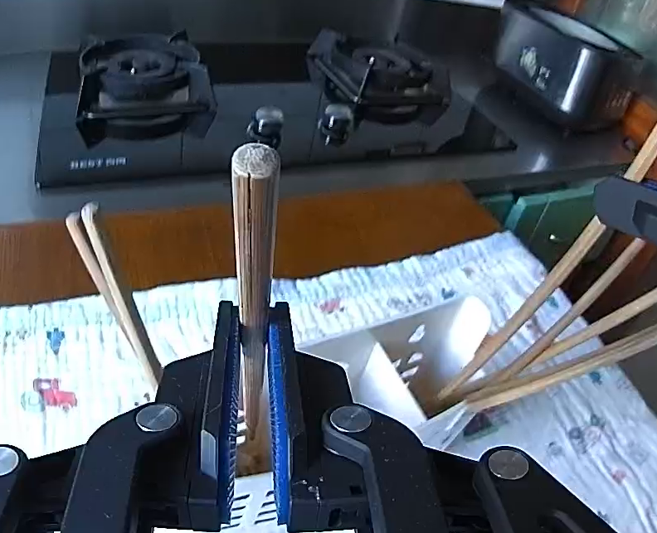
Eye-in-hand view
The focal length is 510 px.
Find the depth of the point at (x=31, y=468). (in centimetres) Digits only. 6.6
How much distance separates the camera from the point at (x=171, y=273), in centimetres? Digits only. 47.0
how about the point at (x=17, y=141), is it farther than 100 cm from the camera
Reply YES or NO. NO
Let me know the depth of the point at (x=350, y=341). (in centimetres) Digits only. 28.3
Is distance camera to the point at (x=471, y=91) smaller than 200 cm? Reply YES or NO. YES
